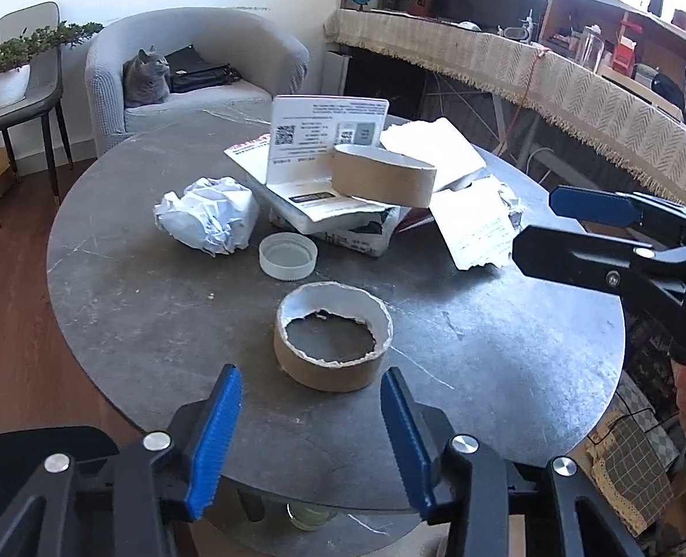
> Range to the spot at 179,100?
Approximately 90.9 cm.
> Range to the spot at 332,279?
Approximately 19.2 cm.
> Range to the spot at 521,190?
Approximately 35.3 cm.
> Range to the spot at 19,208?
Approximately 96.9 cm.
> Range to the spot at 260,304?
Approximately 16.9 cm.
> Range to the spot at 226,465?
Approximately 10.9 cm.
